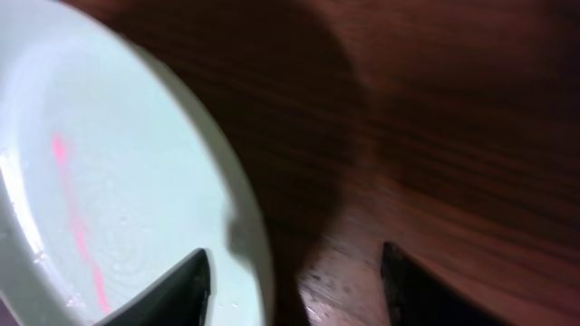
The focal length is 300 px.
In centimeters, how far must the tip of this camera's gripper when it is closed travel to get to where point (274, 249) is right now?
4.6

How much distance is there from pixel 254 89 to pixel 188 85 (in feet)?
0.12

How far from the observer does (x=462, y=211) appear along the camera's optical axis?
0.12 m

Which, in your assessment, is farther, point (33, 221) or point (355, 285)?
point (33, 221)

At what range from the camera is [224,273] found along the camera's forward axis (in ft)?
0.43

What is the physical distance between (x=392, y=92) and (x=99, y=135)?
0.14 meters

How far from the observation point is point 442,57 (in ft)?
0.37

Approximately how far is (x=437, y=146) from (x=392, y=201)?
1.12 inches

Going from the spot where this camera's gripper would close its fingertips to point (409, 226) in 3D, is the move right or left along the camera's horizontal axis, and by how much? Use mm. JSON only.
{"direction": "right", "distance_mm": 51}

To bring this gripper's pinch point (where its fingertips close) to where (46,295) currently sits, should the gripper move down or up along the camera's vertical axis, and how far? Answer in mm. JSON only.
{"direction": "down", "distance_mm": 46}

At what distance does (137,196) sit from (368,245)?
0.11 meters

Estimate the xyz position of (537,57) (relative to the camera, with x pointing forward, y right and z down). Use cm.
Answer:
(10.5, 9.1, -3.8)

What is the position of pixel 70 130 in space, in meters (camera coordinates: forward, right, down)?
(0.151, -0.113, -0.016)

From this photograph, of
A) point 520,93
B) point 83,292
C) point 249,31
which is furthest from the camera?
point 83,292

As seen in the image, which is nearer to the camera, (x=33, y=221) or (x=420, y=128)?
(x=420, y=128)

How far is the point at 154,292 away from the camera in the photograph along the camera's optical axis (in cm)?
6.6

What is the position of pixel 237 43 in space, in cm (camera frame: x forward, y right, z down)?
(13.6, -2.3, -5.5)

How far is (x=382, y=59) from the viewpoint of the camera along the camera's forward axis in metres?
0.12

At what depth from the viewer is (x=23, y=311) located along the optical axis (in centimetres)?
17.2

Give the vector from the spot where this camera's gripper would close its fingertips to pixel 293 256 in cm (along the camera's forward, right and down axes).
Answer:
(4.3, 0.3, 1.0)

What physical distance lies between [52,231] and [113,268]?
0.05 m

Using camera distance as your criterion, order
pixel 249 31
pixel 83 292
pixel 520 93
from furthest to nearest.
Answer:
pixel 83 292, pixel 249 31, pixel 520 93

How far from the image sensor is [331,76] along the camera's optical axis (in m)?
0.13

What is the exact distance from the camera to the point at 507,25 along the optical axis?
0.11 m

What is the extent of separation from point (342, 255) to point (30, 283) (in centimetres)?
18.7

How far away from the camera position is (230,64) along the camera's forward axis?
5.43 inches
